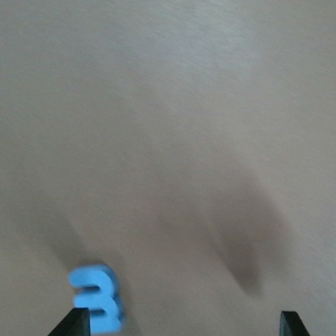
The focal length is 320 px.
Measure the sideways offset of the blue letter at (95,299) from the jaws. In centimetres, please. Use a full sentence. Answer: Compared with the fingertips, the blue letter at (95,299) sits off to the side by 5.1 cm left.
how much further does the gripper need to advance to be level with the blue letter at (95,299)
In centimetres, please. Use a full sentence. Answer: The gripper's remaining advance to be level with the blue letter at (95,299) is 1.5 cm.
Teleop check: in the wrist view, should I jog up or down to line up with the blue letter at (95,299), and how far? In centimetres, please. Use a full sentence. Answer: Looking through the wrist camera, the vertical separation between the gripper's forward line and the blue letter at (95,299) is 0.8 cm up.
